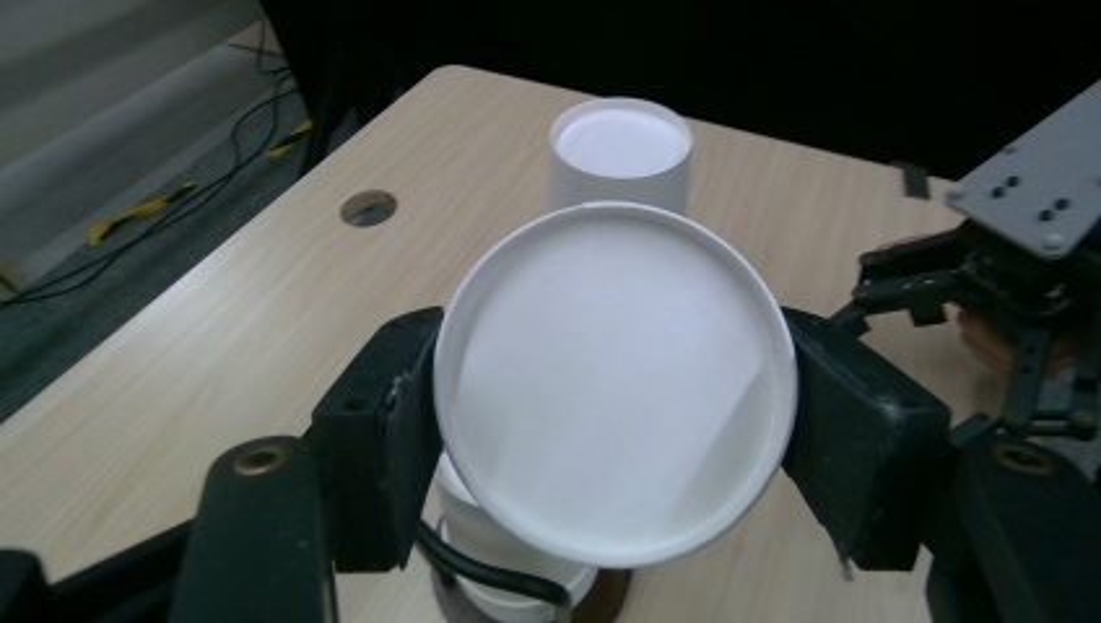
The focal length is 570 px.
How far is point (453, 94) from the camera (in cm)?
60.4
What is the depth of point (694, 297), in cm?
8.8
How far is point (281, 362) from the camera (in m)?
0.388
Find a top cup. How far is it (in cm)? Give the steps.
Position in the image: (621, 138)
Endpoints: (555, 152), (690, 158)
Apparent span = √((690 - 555)² + (158 - 152)²) = 135 px
Physical span ≈ 4.9 cm
Depth = focal length · physical span / apparent span = 570 · 4.9 / 135 = 20.7 cm
